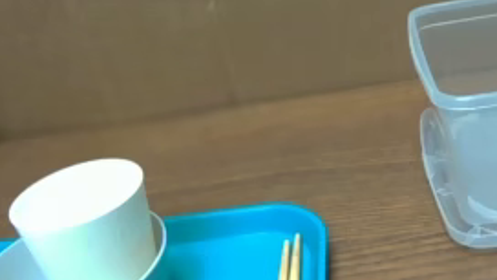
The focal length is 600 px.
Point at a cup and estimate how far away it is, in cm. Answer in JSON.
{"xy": [79, 215], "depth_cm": 34.3}
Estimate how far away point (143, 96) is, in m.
0.658
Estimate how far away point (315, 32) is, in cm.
61.3
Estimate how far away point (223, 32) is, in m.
0.618
